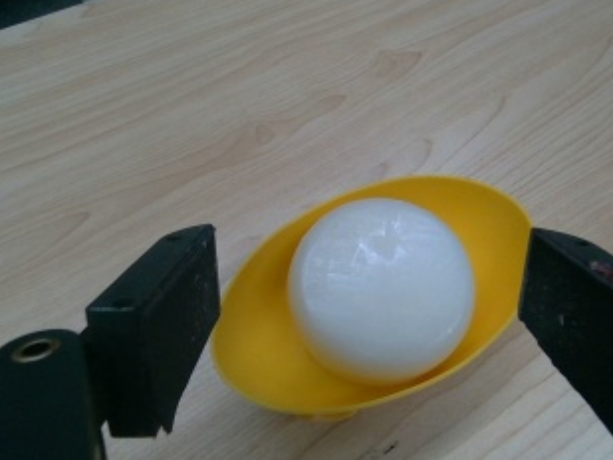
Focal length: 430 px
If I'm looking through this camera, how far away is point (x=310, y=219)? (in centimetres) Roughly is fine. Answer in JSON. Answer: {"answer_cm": 17}
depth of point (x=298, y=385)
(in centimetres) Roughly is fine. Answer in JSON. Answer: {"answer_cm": 15}
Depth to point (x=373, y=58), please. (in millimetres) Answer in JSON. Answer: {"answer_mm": 287}
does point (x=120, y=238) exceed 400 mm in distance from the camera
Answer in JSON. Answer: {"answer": false}
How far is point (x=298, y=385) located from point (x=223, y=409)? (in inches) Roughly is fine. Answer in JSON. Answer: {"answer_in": 2}
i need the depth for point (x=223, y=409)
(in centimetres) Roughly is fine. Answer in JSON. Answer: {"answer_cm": 18}
